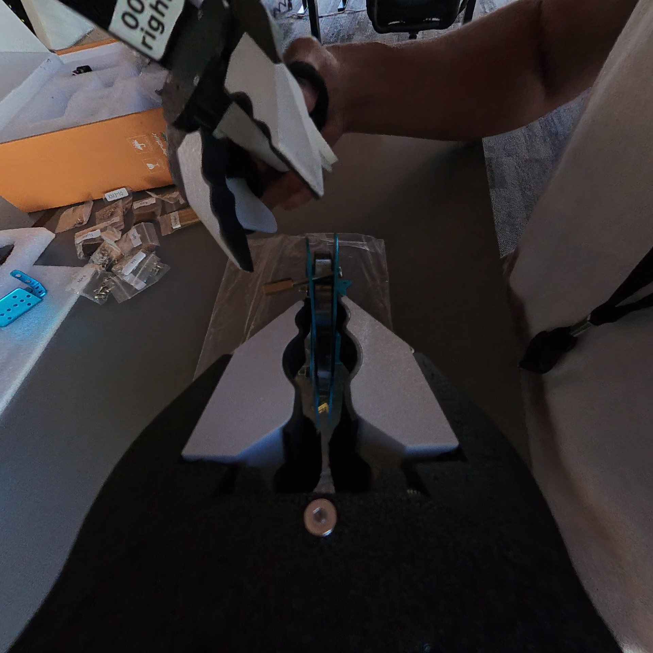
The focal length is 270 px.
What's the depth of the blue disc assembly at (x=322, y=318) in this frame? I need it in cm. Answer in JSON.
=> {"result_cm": 12.9}
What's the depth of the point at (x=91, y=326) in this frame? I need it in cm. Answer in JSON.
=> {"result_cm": 28.6}
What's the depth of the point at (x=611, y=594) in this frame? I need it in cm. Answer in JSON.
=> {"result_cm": 14.4}
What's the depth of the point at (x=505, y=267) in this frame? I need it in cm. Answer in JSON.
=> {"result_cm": 26.9}
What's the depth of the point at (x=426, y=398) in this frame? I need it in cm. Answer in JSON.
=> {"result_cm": 7.8}
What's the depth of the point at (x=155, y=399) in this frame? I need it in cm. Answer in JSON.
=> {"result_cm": 23.7}
